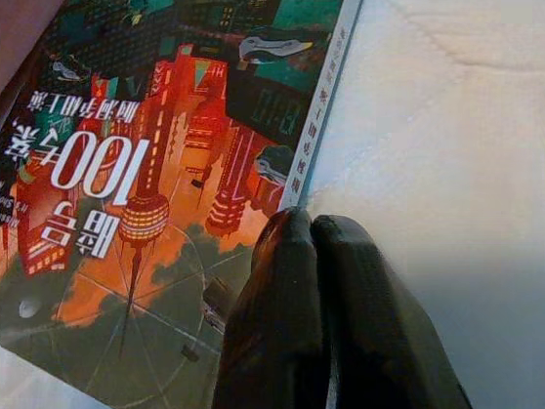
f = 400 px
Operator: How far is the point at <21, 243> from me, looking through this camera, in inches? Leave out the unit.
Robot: 5.9
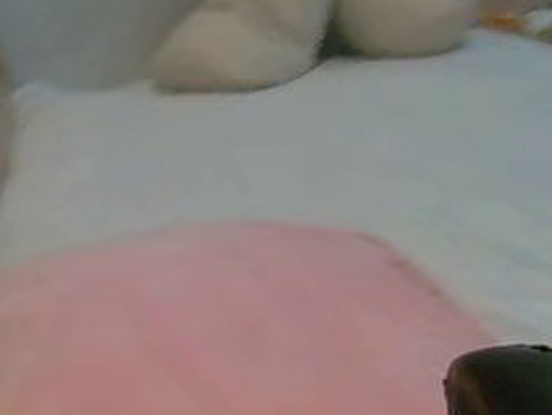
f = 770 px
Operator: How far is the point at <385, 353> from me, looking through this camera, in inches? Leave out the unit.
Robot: 10.3
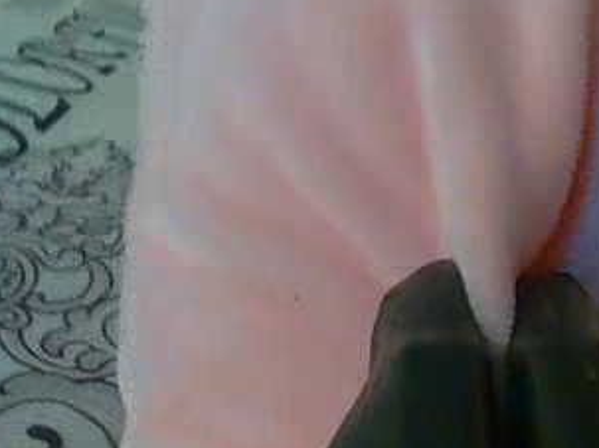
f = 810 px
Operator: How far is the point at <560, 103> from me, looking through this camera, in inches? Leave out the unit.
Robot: 3.9
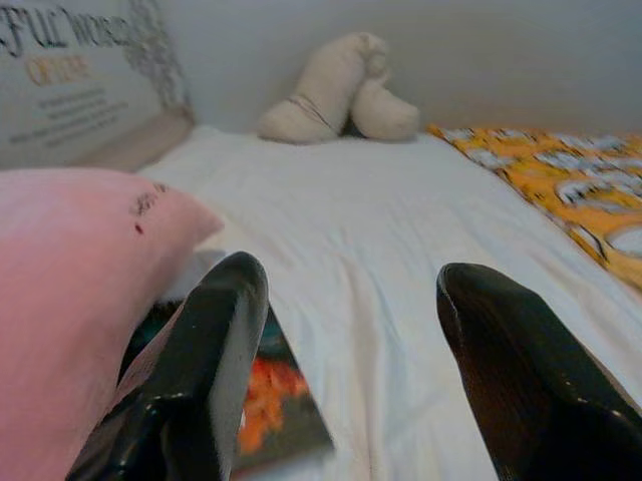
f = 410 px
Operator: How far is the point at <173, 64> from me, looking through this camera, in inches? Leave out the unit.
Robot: 49.6
